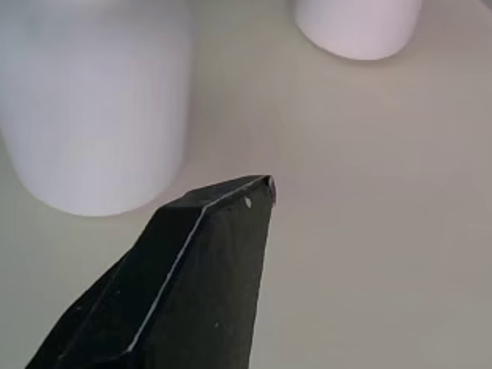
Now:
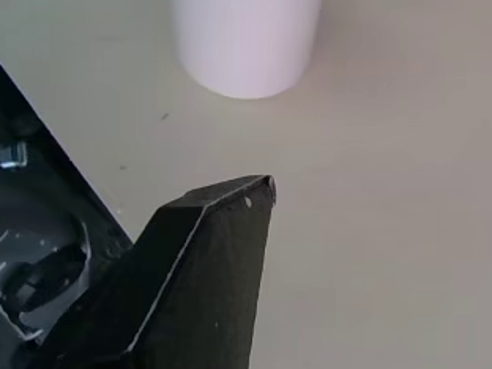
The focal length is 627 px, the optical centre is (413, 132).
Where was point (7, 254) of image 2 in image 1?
out of view
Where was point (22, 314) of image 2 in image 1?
out of view
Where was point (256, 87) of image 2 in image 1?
[114, 201]
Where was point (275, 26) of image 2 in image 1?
[129, 135]
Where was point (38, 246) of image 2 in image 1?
out of view
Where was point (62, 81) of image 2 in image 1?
out of view
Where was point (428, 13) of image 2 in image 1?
[326, 100]
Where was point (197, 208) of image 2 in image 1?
on the gripper
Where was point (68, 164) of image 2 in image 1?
out of view
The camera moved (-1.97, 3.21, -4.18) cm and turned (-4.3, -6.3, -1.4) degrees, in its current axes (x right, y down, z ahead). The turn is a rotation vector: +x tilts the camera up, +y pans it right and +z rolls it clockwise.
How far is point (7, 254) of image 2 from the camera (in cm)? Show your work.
Same point in image 1: out of view, so can't triangulate
Depth by eye ≈ 56.8 cm
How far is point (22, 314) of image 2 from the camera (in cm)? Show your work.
Same point in image 1: out of view, so can't triangulate
Depth by eye ≈ 64.1 cm
